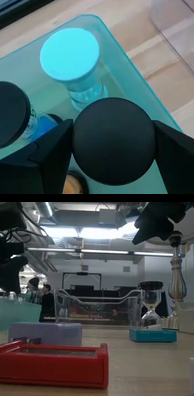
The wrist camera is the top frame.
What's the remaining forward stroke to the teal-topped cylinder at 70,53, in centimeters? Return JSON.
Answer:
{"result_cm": 3.4}
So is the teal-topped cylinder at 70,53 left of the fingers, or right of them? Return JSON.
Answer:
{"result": "left"}
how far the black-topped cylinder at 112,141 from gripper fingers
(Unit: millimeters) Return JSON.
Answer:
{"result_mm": 21}
